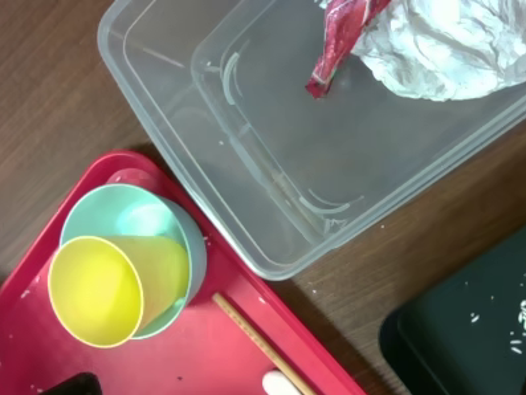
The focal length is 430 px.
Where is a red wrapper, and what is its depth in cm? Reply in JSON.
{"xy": [341, 40], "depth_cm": 28.7}
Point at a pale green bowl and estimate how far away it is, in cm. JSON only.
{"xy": [119, 210], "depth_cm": 34.9}
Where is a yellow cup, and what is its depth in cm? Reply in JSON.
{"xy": [119, 276], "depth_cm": 31.4}
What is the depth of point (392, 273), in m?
0.32
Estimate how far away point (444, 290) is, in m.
0.31
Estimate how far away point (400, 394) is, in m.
0.33
